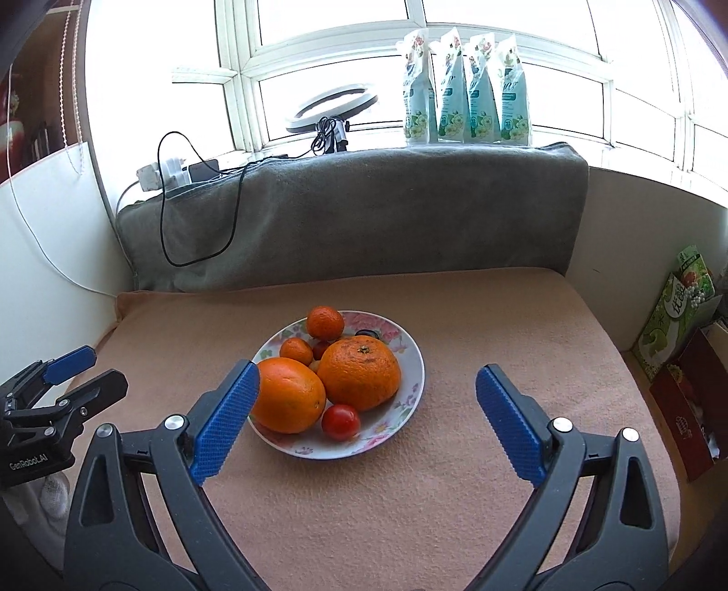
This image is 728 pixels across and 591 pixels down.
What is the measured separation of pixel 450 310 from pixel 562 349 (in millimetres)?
152

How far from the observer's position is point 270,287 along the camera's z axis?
0.427 m

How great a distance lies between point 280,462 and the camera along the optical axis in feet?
0.678

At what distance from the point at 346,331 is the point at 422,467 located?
17.4 cm

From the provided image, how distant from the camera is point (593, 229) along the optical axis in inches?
13.30

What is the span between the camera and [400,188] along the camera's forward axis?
1.087 feet

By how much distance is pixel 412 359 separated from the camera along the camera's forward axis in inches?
10.31

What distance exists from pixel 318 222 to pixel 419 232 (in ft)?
0.439

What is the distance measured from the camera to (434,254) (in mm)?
385

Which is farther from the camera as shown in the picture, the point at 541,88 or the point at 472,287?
the point at 541,88

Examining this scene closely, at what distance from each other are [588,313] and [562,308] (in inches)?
1.72

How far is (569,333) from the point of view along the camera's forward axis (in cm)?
27.7

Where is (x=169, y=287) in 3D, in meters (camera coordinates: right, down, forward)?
(-0.393, 0.000, 0.461)

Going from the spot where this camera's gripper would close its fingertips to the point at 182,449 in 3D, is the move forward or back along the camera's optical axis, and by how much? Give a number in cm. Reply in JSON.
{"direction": "back", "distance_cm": 7.1}

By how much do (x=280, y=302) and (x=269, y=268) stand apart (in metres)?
0.054

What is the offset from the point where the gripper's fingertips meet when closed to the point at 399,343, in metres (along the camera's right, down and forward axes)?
(0.034, 0.022, 0.156)

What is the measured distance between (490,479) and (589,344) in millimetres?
208

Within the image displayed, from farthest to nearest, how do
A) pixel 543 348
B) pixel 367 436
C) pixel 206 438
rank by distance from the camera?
pixel 543 348
pixel 367 436
pixel 206 438

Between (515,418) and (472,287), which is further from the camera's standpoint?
(472,287)

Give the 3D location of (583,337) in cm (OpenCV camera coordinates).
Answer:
(26.7, 6.2, 26.6)

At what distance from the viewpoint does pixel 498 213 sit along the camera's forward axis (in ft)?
1.109

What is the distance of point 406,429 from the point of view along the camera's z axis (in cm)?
22.6

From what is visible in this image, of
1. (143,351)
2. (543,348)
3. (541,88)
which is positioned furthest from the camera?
(541,88)

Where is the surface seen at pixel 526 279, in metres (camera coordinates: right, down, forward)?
(0.238, -0.011, 0.367)

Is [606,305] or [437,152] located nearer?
[437,152]

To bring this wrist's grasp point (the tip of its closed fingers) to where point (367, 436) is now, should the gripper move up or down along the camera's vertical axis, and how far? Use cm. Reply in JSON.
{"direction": "down", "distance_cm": 8.5}

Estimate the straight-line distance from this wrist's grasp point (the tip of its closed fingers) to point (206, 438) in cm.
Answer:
8.1
